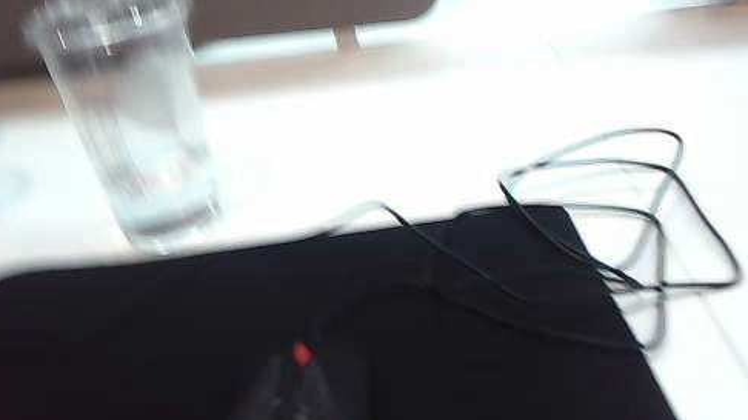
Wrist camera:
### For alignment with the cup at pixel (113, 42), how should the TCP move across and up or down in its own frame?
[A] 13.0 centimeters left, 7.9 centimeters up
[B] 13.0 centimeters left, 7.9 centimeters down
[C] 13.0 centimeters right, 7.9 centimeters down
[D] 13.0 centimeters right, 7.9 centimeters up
[B] 13.0 centimeters left, 7.9 centimeters down

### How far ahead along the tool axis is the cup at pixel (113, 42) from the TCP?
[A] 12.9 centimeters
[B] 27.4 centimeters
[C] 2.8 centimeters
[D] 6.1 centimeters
[B] 27.4 centimeters

